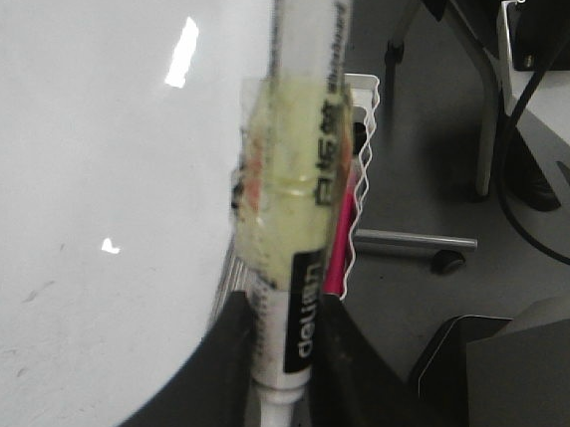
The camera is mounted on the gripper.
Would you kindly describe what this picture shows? A white marker with a black deli label is seen close up in front of a white surface, with a white basket and furniture legs on a dark floor behind it.
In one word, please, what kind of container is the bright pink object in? Basket
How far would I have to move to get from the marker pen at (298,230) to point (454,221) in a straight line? 1.143 meters
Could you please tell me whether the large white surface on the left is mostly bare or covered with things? The white surface is mostly bare.
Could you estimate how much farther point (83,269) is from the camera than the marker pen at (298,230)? 0.104 meters
